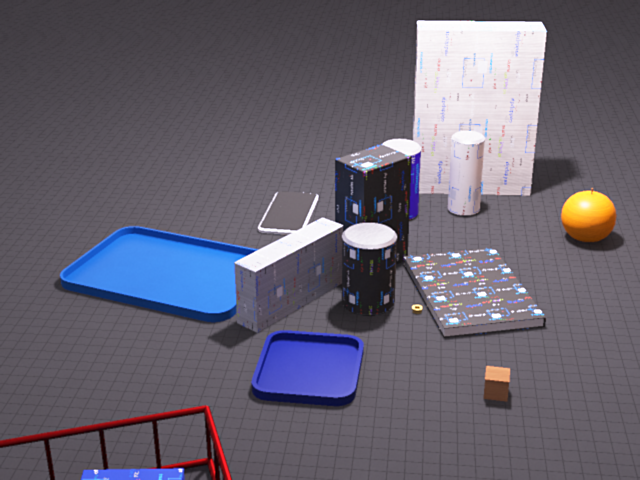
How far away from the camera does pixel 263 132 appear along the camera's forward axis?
6.546 ft

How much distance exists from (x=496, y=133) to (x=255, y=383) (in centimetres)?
69.5

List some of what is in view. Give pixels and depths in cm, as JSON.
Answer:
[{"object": "cube", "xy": [496, 383], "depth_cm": 117.7}, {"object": "can", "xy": [466, 173], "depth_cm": 160.1}]

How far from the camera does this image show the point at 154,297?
4.604 ft

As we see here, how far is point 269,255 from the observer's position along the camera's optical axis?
51.93 inches

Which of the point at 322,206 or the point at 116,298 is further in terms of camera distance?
the point at 322,206

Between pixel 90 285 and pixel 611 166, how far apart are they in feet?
3.212

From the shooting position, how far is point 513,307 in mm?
1350

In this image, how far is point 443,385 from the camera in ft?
3.985

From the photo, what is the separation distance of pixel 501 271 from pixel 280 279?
0.336m

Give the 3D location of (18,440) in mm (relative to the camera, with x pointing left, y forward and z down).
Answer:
(304, 1001, 202)

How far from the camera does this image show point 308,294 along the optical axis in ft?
4.546

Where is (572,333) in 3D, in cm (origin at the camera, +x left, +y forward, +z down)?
(-33.5, 131.9, 12.4)

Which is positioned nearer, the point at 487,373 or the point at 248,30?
the point at 487,373

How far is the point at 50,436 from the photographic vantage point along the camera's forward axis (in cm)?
100.8

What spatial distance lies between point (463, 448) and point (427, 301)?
1.020ft

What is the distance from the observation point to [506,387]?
46.30 inches

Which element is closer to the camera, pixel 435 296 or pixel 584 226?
pixel 435 296
